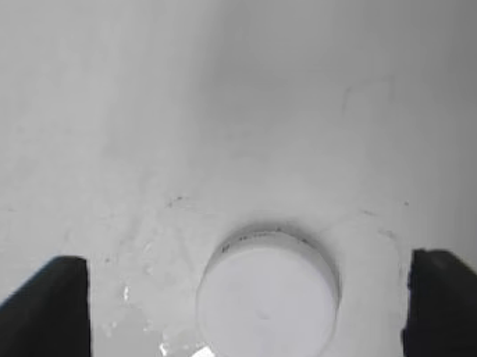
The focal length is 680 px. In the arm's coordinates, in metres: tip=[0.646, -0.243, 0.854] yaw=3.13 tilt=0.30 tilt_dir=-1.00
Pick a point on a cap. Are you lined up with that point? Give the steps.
Cap: at (267, 306)
Spot straight below the gripper: (287, 207)
Offset right in the image ≈ -0.004 m
Offset up in the image ≈ -0.024 m
Image right, in the arm's axes = (cos(yaw), sin(yaw)) = (cos(3.13), sin(3.13)) = (-1.000, 0.012)
Image up, in the arm's axes = (-sin(yaw), cos(yaw)) = (-0.012, -1.000)
Move = offset right × image right + offset up × image up = -0.004 × (-1.000, 0.012) + (-0.024) × (-0.012, -1.000) = (0.004, 0.024) m
New position = tip + move = (0.646, -0.243) + (0.004, 0.024) = (0.650, -0.219) m
Length of the move = √(0.004² + 0.024²) = 0.024 m
Lined up (within 0.02 m)? 0.024 ≥ 0.02, so no
